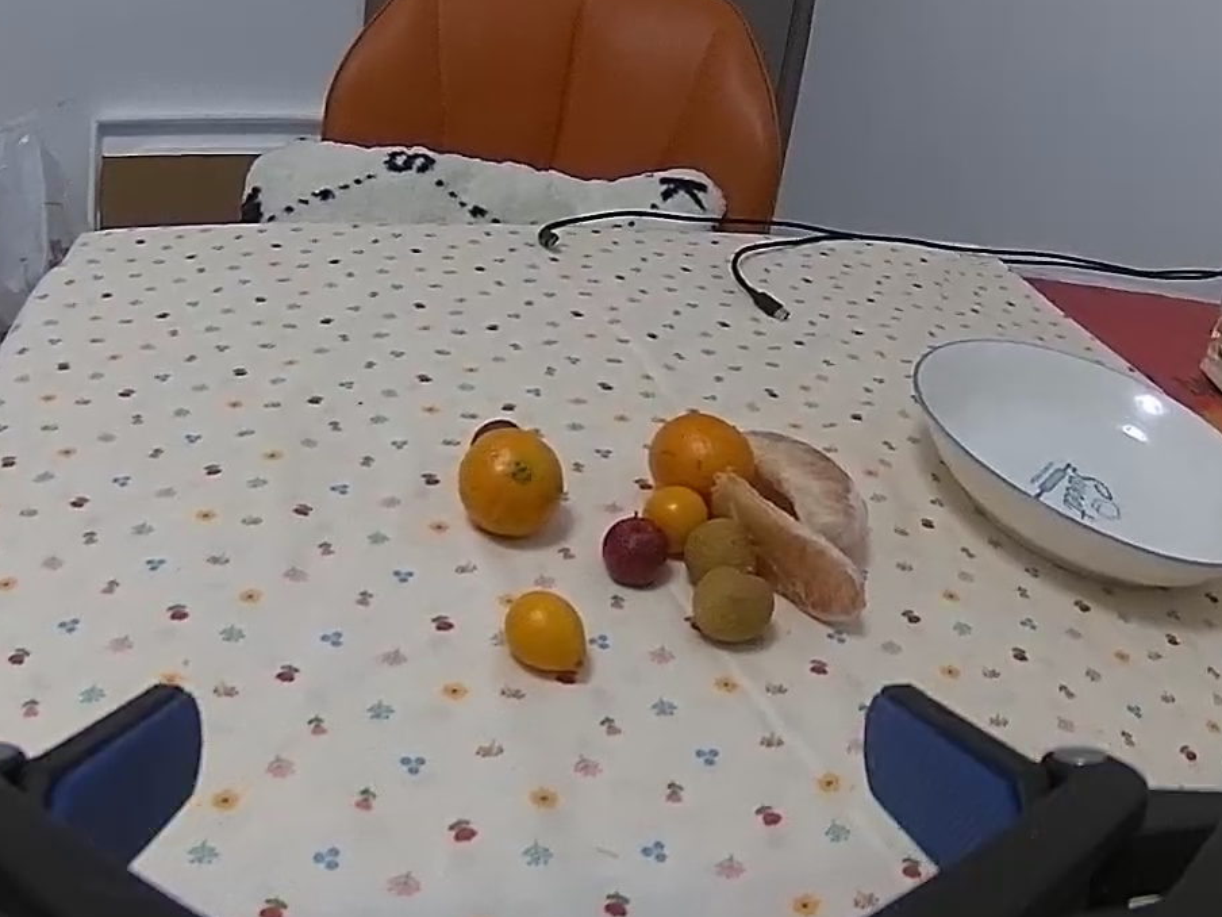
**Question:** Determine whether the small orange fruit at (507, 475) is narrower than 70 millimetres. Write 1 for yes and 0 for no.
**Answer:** 1

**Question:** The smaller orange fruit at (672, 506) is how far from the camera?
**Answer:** 376 millimetres

